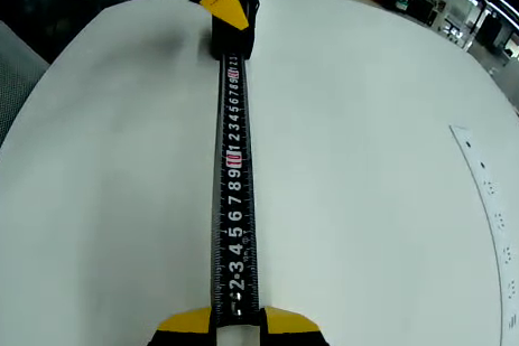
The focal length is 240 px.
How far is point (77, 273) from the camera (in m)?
0.13
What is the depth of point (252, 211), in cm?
14.0
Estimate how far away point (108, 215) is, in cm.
15.1
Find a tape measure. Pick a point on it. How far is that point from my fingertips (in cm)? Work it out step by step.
Where the fingertips would meet: at (249, 305), depth ≈ 12.5 cm
Tape measure: at (235, 304), depth ≈ 11.0 cm
Ahead = object depth - fingertip depth = 11.0 - 12.5 = -1.5 cm
Right of the fingertips ≈ -0.7 cm
Down from the fingertips ≈ -0.8 cm
Distance = √(ahead² + right² + down²) = √((-1.5)² + (-0.7)² + (-0.8)²) = 1.8 cm
